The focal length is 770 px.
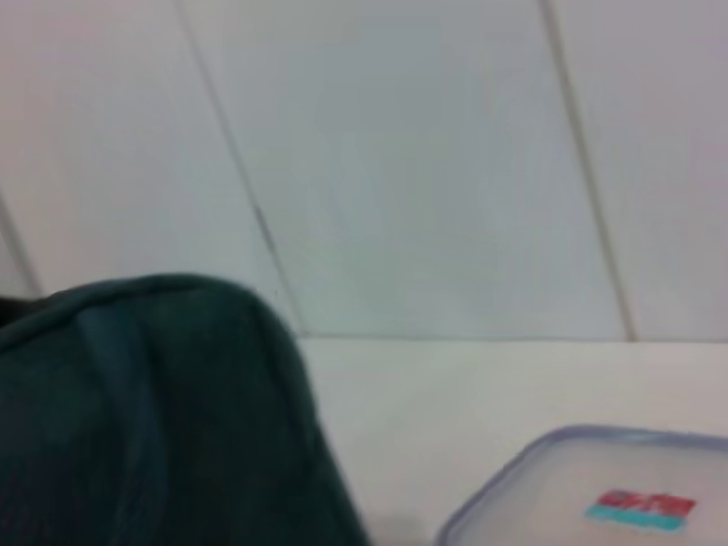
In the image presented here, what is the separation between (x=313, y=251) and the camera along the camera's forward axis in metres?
0.731

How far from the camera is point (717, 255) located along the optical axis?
0.454 metres

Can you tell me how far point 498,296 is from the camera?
585mm

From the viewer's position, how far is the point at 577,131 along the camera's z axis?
48.8 cm

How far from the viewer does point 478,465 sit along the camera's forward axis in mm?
449

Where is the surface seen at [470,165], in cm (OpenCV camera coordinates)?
(7.6, -7.7, 55.6)

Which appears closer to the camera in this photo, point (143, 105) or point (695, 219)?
point (695, 219)

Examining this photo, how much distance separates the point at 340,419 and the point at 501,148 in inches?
8.91

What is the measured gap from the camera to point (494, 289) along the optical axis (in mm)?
585

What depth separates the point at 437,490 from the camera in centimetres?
44.0

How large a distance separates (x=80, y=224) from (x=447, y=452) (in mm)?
836

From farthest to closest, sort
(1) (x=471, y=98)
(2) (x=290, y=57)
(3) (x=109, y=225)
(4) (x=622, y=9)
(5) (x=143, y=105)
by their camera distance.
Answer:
(3) (x=109, y=225), (5) (x=143, y=105), (2) (x=290, y=57), (1) (x=471, y=98), (4) (x=622, y=9)

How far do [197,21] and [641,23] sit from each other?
1.398 feet

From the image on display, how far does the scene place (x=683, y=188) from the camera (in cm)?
45.2

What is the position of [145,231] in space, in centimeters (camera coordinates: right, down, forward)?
(-27.2, -5.1, 97.2)

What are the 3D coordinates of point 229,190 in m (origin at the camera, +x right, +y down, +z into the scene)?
(-0.137, -0.084, 0.793)

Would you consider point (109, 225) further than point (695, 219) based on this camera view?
Yes

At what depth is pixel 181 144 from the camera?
823 mm

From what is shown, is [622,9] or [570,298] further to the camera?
[570,298]

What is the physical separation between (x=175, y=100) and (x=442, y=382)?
1.391 feet

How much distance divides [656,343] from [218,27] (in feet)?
1.497

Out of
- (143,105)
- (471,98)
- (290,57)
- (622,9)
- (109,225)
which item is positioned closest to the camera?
(622,9)

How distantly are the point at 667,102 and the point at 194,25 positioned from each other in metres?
0.451
